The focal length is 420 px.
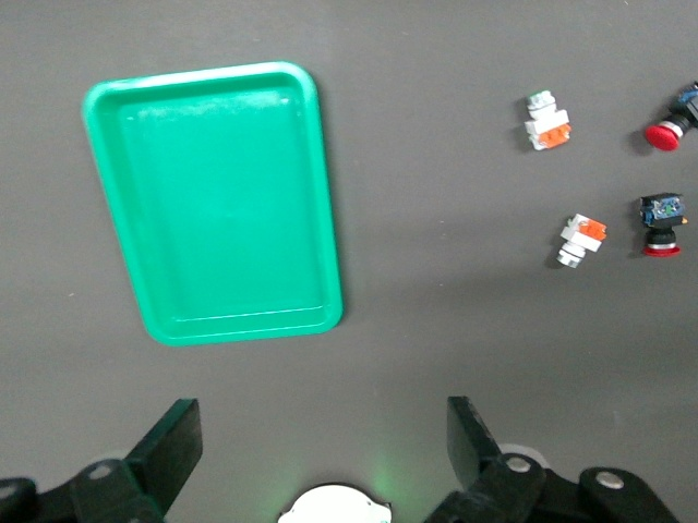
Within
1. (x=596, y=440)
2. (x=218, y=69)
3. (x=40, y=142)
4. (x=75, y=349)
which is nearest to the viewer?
(x=218, y=69)

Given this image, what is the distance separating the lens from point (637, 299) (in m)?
0.576

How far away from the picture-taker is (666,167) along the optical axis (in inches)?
20.37

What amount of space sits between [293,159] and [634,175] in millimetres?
422

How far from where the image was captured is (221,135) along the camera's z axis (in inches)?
19.86

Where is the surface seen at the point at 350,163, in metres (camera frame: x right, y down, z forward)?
(-0.002, -0.125, 0.516)

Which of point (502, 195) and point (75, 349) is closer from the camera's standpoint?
point (502, 195)

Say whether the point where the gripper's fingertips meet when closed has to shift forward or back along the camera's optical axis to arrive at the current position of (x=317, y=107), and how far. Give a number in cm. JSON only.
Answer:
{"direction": "forward", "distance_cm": 30.4}

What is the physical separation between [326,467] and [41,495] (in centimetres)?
62.9

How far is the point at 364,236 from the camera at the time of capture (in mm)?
547

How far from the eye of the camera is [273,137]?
0.505m

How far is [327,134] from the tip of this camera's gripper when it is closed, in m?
0.406

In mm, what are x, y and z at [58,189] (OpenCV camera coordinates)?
(-369, -97, 526)

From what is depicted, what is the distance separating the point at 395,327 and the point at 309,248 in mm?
163

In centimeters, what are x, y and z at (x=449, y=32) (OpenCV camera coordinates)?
(10.9, -26.2, 46.9)

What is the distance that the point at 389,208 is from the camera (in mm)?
535

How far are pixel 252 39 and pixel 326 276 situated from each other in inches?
11.24

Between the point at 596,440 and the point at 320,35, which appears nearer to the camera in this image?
the point at 320,35

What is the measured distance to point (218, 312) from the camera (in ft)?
1.905

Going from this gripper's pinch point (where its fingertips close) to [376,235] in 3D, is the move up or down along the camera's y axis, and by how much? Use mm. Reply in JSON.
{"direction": "up", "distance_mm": 101}

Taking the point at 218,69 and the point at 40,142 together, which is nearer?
the point at 218,69

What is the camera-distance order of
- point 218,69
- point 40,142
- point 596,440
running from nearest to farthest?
point 218,69 < point 40,142 < point 596,440

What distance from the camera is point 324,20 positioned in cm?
46.5

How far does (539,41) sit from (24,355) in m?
0.795

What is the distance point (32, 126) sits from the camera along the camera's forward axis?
50.2 centimetres

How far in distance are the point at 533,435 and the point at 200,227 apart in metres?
0.581

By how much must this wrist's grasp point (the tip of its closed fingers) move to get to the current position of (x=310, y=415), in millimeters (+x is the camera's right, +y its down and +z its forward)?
(-53, 165, 475)
